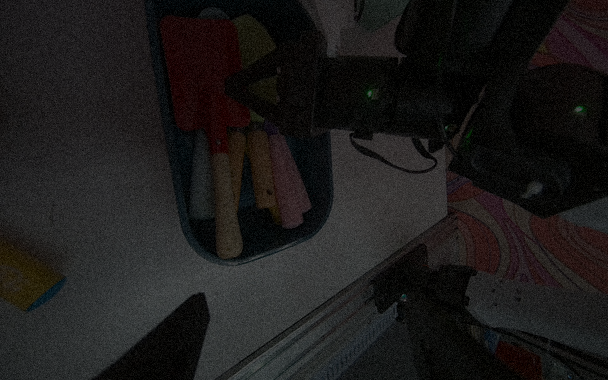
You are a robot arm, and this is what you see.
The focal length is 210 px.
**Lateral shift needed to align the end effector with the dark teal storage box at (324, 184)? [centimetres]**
2.5 right

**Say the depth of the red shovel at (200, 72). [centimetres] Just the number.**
19.7

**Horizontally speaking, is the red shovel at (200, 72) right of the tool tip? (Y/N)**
N.

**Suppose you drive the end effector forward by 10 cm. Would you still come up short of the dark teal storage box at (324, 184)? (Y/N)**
Y.

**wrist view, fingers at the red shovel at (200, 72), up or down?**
up

